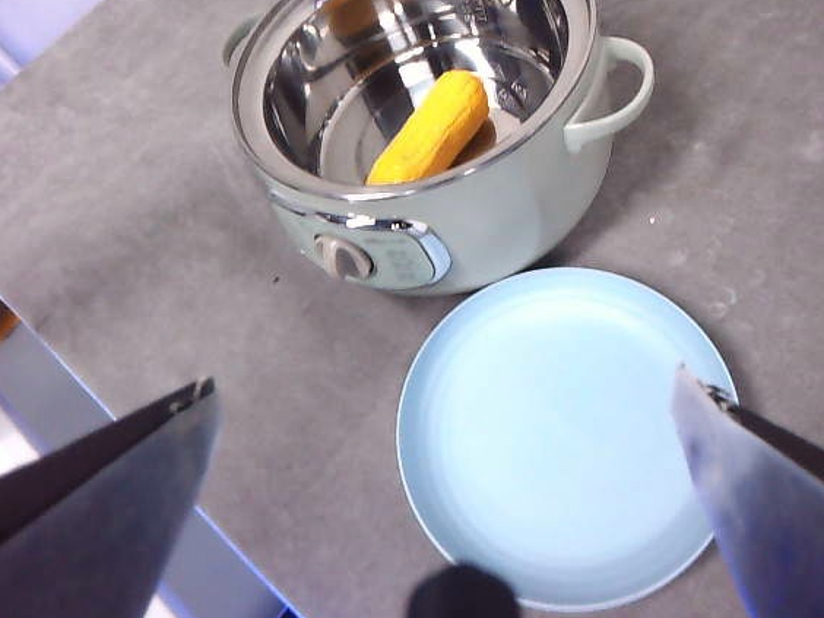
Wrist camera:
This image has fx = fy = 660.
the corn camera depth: 442 millimetres
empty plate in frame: True
